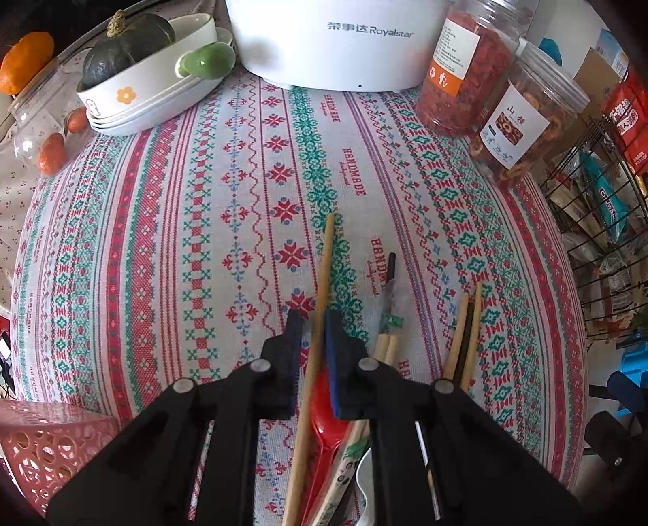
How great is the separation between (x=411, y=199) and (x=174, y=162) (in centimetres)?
17.4

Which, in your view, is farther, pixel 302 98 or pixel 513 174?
pixel 302 98

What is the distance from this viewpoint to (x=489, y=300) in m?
0.127

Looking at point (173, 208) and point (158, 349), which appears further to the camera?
point (173, 208)

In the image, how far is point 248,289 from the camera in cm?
12.9

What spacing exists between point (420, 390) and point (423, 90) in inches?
8.41

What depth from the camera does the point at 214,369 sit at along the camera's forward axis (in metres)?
0.113

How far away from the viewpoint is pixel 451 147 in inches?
6.76

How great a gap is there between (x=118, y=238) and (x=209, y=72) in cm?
13.2

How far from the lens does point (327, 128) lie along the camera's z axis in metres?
0.171

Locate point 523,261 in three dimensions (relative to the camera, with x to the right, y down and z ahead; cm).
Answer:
(15.7, 0.5, 13.6)

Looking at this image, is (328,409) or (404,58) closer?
(328,409)

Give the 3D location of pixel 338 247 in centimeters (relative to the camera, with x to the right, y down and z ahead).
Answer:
(1.4, -0.4, 13.9)

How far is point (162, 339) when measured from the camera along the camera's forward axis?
11.7cm

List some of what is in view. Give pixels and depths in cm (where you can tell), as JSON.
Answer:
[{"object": "red spoon", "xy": [324, 409], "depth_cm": 10.0}, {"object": "pink lattice basket", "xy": [49, 449]}, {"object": "plain wooden chopstick", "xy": [320, 291], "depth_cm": 12.8}, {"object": "counter", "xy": [162, 243], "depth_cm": 13.7}]

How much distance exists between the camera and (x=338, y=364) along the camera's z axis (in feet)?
0.265

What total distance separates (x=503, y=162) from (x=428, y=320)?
0.134 m

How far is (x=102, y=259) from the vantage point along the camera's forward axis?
0.131 meters
